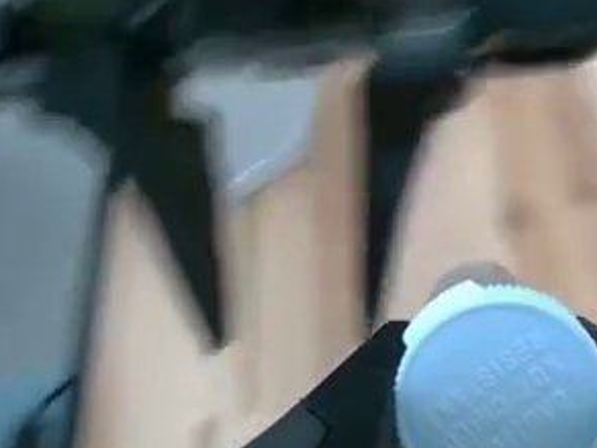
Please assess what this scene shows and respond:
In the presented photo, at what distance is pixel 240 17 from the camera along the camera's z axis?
17.4 centimetres

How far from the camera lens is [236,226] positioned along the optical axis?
0.513 meters

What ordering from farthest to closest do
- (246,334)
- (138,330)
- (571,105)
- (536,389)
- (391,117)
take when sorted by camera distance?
(138,330)
(246,334)
(571,105)
(391,117)
(536,389)

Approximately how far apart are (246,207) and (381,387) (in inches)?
17.28

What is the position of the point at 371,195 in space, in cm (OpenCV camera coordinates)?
(1.9, -0.7, 17.3)

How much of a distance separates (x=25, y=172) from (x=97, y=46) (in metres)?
2.171

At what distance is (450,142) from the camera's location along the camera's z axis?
0.448 metres

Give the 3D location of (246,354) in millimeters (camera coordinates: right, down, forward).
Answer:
(-33, 88, 456)

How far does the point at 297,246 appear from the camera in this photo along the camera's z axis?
18.71 inches

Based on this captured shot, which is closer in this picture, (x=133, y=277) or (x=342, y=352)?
(x=342, y=352)

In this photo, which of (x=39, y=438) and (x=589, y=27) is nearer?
(x=589, y=27)

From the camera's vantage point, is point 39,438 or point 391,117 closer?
point 391,117

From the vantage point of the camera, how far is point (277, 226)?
49.4cm

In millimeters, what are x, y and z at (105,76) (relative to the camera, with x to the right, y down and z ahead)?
(-47, -36, 176)

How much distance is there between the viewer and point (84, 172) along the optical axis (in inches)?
80.91

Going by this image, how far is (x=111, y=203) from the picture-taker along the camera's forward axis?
23.46 inches

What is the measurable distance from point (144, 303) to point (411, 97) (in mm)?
402

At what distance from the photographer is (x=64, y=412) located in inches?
20.21

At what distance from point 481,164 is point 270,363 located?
191 millimetres

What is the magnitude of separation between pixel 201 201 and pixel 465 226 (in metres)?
0.260

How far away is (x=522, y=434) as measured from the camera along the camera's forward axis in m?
0.078

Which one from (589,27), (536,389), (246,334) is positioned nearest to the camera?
(536,389)

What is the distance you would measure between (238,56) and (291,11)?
0.021 meters
